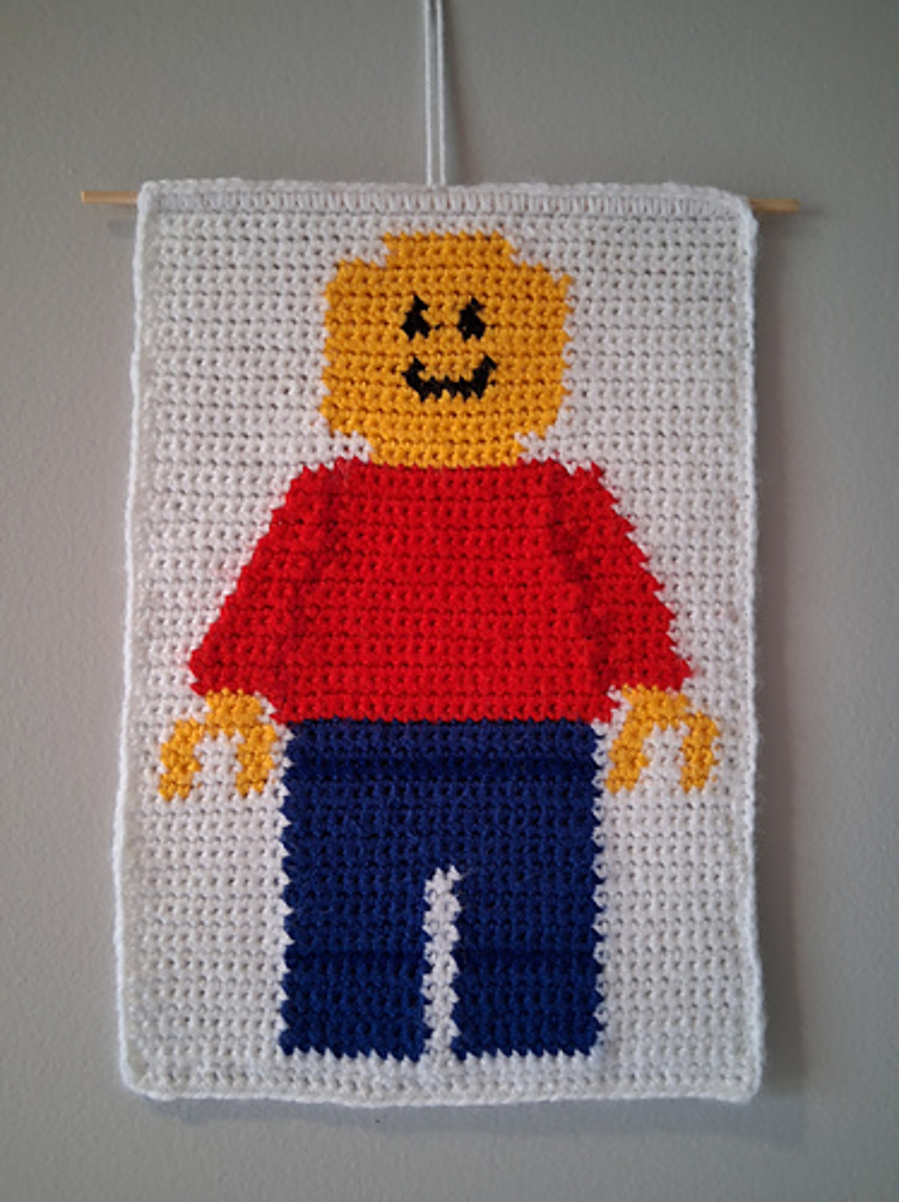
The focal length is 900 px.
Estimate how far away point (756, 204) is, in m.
0.398
